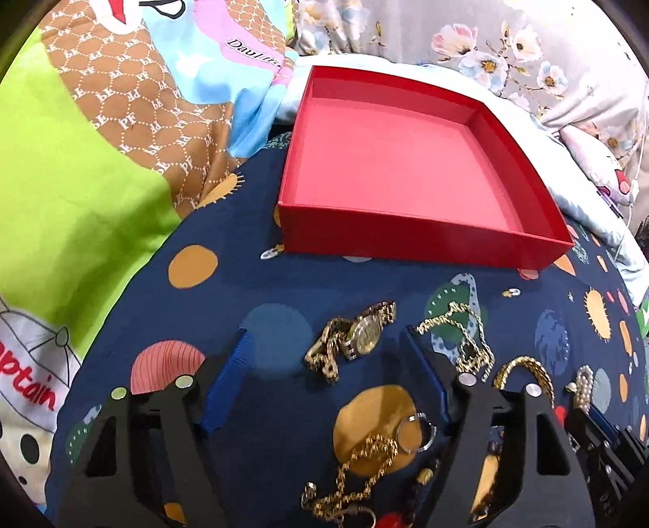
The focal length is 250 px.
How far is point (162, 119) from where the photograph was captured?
0.173 metres

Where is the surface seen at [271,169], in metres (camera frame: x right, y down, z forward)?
(-0.052, -0.093, 0.228)

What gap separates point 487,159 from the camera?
0.247 m

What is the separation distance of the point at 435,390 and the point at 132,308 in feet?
0.548

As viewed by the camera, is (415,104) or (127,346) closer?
(127,346)

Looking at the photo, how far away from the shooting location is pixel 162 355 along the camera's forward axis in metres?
0.106

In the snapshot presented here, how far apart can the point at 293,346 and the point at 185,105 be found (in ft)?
0.915

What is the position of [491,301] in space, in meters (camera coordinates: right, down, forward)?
(0.117, 0.027, 0.146)

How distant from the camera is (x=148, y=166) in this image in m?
0.144

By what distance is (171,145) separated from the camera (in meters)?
0.169

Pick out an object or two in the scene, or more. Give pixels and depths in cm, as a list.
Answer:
- empty red tray (406,240): 14.1 cm
- gold watch (357,337): 11.6 cm

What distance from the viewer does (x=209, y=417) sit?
60mm

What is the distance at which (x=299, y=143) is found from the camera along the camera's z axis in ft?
0.642

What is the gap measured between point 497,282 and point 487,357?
0.064 metres

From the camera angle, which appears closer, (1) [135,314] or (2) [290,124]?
(1) [135,314]

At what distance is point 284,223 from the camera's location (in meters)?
0.134

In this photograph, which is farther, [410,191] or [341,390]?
[410,191]

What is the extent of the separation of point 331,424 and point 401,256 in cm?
10.9
